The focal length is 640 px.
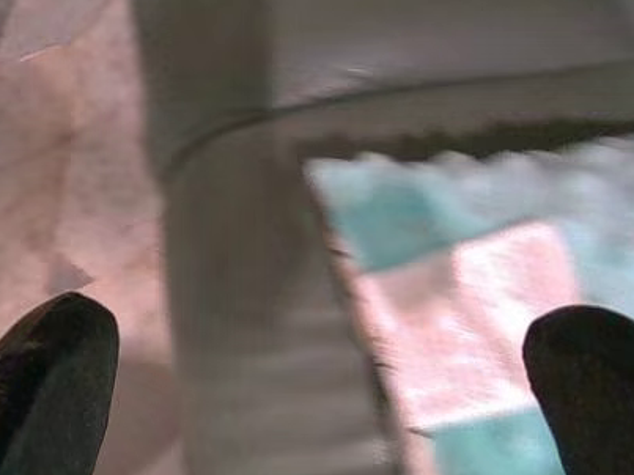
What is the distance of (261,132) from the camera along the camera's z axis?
304mm

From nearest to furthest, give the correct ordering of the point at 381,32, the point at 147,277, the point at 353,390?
1. the point at 353,390
2. the point at 381,32
3. the point at 147,277

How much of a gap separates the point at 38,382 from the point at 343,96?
0.25 metres

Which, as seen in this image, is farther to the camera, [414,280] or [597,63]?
[597,63]

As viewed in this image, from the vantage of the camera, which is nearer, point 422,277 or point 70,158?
point 422,277

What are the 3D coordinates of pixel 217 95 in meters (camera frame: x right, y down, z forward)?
(-0.048, -0.068, 0.313)

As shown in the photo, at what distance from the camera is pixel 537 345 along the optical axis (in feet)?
0.34

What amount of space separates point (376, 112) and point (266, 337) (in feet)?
0.38

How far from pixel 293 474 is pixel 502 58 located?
21.6cm

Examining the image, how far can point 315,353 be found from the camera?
261 mm

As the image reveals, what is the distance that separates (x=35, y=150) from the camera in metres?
0.80

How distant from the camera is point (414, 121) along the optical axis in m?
0.30

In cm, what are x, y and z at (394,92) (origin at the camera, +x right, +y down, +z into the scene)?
(3.6, -6.7, 30.7)

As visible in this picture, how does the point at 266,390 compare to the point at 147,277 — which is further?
the point at 147,277

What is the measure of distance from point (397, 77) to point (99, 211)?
0.56 meters

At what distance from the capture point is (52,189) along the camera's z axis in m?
0.78

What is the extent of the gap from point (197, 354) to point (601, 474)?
24.4cm

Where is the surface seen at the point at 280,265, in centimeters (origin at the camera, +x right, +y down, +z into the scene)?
(-1.6, 1.3, 28.2)

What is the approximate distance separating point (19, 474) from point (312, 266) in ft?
0.70

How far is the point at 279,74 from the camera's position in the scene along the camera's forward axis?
0.31 metres

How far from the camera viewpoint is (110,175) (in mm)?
790

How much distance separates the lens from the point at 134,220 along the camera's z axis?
0.77 metres

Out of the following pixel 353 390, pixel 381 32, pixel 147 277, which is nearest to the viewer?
pixel 353 390
